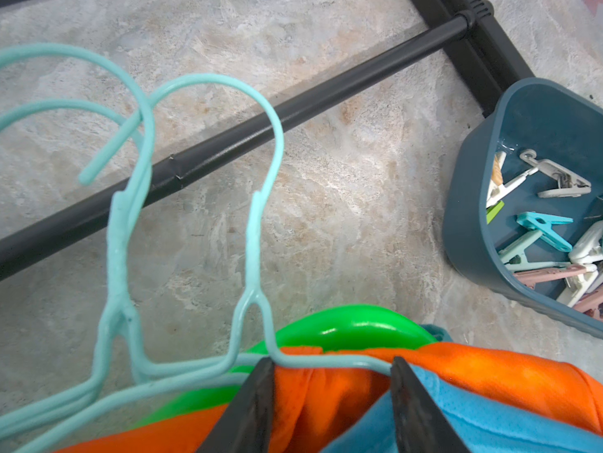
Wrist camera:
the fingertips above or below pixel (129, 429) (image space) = above
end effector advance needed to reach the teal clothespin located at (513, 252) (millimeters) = 137
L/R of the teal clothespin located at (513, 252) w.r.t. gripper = right
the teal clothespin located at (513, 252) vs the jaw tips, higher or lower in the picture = higher
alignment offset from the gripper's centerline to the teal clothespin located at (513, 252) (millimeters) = right 157, down 52
